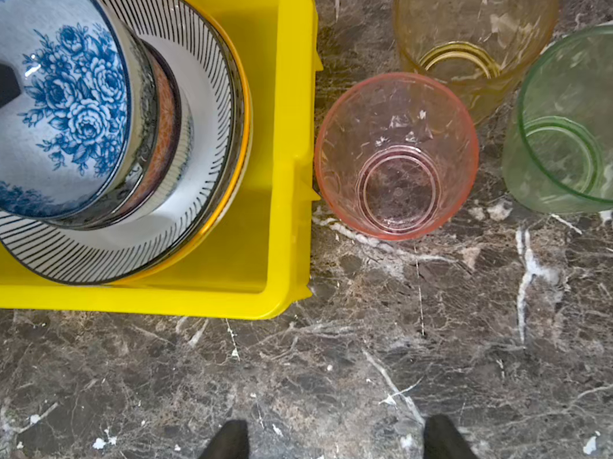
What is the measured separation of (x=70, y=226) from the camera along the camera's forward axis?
0.766 feet

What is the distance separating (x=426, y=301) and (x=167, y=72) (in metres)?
0.216

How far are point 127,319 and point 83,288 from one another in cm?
11.1

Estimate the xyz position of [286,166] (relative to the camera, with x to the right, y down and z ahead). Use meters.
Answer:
(-0.010, -0.031, 0.204)

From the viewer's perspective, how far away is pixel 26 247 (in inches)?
11.28

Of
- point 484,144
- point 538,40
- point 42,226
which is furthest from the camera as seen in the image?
point 42,226

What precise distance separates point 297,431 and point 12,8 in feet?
0.951

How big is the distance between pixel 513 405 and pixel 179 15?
335 millimetres

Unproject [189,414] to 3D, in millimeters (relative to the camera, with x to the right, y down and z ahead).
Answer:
(-87, 131, 306)

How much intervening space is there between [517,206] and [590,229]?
0.155ft

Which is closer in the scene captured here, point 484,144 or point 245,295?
point 245,295

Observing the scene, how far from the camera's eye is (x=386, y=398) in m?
0.269

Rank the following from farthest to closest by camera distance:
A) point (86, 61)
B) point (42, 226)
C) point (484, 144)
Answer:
point (42, 226) > point (484, 144) > point (86, 61)

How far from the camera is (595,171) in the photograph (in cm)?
24.7

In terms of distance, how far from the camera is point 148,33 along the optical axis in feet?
0.977

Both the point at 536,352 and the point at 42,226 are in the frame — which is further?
the point at 42,226

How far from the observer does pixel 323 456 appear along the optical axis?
0.276 meters

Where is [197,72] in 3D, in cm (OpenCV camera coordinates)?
(-7.9, -10.8, 28.8)

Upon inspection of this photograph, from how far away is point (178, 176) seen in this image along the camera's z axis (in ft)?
0.818

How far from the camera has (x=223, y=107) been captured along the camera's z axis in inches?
10.55

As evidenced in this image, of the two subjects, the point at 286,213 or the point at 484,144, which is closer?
the point at 286,213

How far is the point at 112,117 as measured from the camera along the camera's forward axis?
23.5 centimetres

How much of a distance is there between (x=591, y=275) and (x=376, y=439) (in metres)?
0.177
